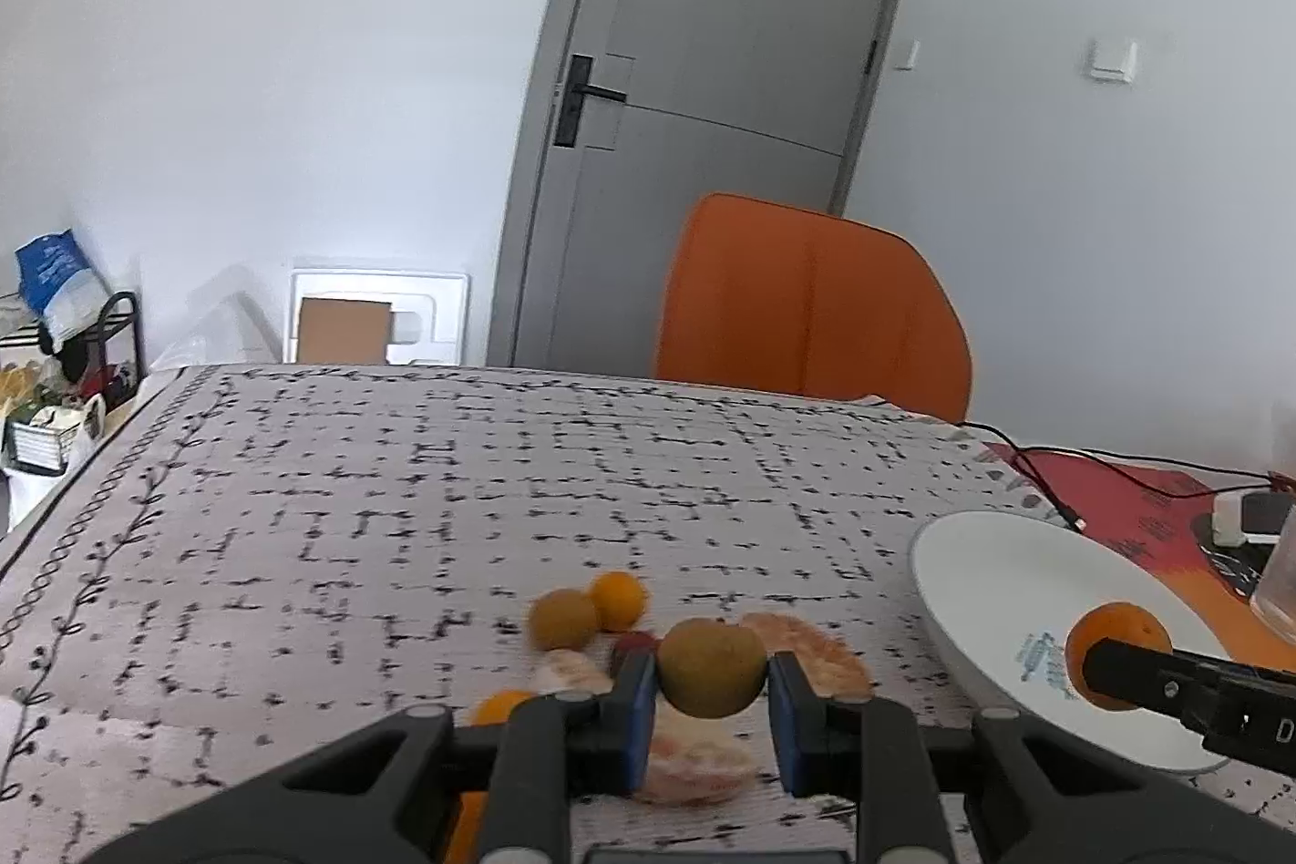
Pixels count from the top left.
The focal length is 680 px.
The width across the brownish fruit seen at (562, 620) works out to 3 centimetres.
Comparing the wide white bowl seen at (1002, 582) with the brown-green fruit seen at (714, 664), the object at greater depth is the wide white bowl.
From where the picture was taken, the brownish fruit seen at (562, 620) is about 25 centimetres away.
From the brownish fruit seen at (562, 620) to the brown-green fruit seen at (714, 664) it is 13 centimetres.
